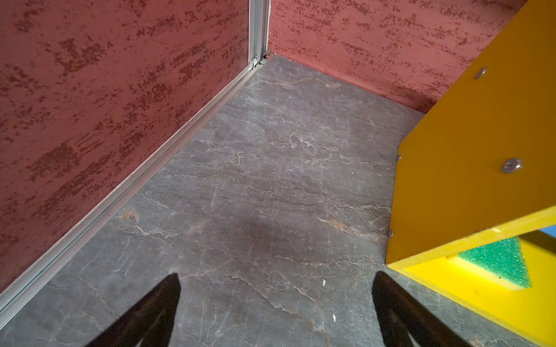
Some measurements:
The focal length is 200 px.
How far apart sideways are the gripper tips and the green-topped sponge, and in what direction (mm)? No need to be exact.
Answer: right: 235 millimetres
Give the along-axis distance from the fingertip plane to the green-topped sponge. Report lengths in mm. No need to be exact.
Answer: 82 millimetres
